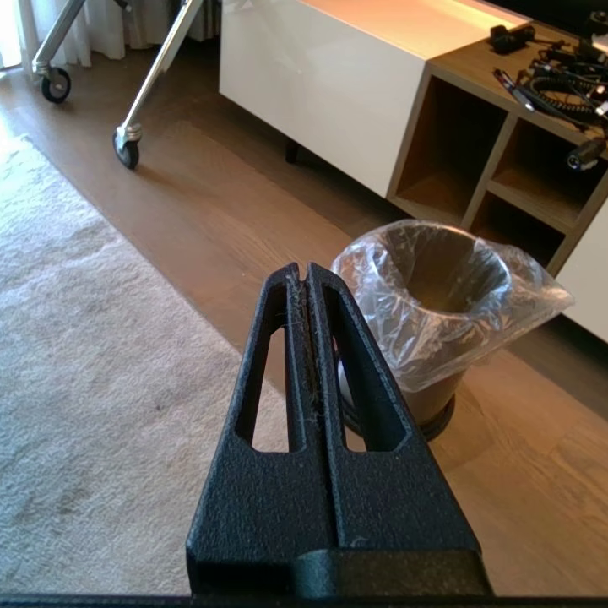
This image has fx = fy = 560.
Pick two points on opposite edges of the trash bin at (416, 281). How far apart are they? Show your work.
Physical size ≈ 23.0 cm
Edge pixels: (368, 232), (486, 354)
Size in the image = √((486 - 368)² + (354 - 232)²) = 170 px
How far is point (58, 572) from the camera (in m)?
0.746
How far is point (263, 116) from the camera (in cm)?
141.6
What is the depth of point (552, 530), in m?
0.839
